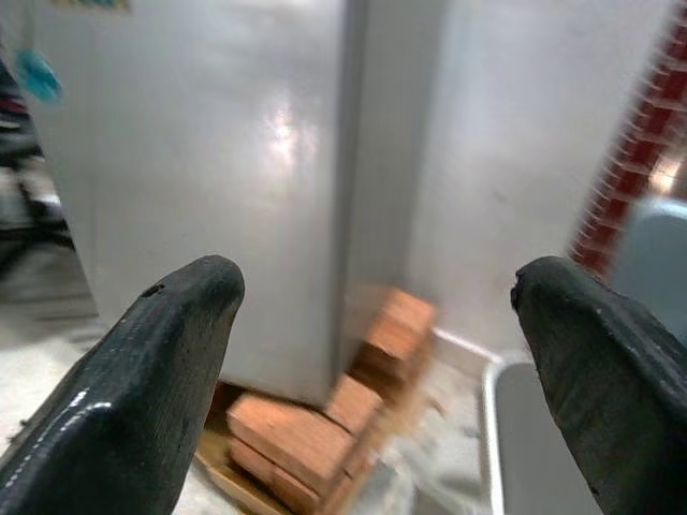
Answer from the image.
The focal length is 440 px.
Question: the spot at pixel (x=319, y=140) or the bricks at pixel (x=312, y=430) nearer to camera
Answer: The spot at pixel (x=319, y=140)

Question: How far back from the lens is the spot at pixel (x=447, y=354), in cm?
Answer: 100.4 centimeters

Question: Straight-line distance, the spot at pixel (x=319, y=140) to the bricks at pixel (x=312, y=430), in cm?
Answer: 48.8 centimeters

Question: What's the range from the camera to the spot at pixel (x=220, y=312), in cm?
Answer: 9.0 centimeters

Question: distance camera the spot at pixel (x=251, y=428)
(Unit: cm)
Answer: 72.9 centimeters

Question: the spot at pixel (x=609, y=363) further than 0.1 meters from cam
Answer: No

